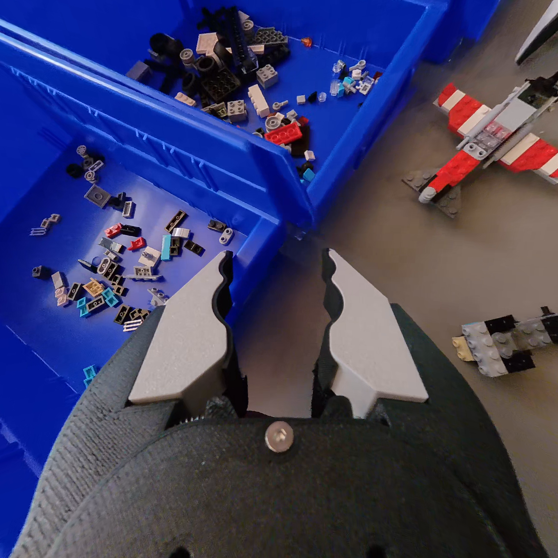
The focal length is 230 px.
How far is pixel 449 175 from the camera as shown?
0.541 ft

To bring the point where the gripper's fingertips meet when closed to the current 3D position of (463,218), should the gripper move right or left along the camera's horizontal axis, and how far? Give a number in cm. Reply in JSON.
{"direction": "right", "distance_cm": 15.0}

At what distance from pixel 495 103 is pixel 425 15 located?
100 millimetres

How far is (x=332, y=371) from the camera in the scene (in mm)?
71

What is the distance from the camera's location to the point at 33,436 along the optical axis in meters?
0.14

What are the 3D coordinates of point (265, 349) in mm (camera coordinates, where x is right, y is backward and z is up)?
(-11, -184, -56)

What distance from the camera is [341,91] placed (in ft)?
0.73

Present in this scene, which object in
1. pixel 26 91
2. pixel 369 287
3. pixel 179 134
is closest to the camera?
pixel 369 287

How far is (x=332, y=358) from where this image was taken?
0.07 meters

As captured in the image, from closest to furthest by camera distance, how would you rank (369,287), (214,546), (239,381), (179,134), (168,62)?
(214,546), (369,287), (179,134), (239,381), (168,62)

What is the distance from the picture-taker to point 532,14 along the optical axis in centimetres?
23.1

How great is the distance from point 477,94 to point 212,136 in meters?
0.26

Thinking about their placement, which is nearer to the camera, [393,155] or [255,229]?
[255,229]

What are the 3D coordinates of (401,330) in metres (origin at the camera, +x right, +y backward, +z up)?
(0.042, -0.081, -0.018)

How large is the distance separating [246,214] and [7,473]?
0.20 m

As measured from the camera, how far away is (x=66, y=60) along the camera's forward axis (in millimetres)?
133

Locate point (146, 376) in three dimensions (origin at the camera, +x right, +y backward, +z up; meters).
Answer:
(-0.038, -0.067, -0.028)

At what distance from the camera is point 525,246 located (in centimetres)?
18.0

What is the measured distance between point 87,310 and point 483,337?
0.979 ft

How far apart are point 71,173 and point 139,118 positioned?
0.17m

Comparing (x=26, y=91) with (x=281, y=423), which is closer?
(x=281, y=423)

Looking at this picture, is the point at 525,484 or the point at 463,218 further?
the point at 463,218

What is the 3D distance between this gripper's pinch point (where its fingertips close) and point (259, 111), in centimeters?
16.4

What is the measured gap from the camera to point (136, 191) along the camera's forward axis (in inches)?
9.09

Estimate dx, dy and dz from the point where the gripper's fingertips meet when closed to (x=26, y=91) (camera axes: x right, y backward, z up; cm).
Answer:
(-22.5, -5.6, 15.0)

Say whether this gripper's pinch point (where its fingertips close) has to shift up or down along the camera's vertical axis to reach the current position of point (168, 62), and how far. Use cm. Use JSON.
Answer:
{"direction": "up", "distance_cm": 22.2}

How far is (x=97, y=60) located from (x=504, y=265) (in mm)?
418
